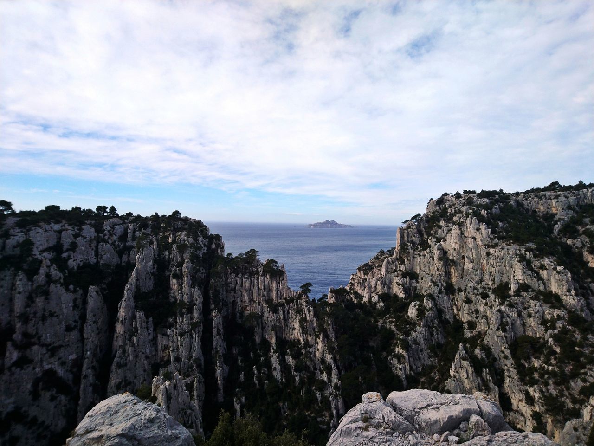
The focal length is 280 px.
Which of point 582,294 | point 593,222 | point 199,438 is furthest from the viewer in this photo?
point 593,222

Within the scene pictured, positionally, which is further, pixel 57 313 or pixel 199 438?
pixel 57 313

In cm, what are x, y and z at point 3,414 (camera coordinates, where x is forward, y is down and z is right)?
(4606, 3098, -4737)

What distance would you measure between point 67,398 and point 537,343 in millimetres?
83108

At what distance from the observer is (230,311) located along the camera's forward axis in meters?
70.7

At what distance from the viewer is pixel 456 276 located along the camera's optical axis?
6378 cm

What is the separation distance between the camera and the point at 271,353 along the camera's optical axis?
61531mm

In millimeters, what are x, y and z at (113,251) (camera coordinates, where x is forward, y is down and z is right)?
(70562, 7125, -45448)

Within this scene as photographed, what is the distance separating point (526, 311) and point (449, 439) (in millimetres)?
40912

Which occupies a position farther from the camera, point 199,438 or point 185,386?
point 185,386

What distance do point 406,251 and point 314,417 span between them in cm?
4387

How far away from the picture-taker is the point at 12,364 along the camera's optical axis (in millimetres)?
49438

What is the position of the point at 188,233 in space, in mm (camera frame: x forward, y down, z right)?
(76625, 2870, -29137)

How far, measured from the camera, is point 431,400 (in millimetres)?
26406

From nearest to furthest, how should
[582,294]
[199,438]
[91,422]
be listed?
[91,422] < [199,438] < [582,294]

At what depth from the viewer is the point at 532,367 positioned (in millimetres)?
45688

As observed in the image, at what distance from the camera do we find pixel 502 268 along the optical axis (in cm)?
5741

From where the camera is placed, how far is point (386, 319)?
65188mm

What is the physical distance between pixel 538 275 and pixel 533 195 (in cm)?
3116

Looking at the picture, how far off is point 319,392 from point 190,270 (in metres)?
38.7

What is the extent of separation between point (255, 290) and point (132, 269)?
3083 centimetres

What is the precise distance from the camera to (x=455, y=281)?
2490 inches
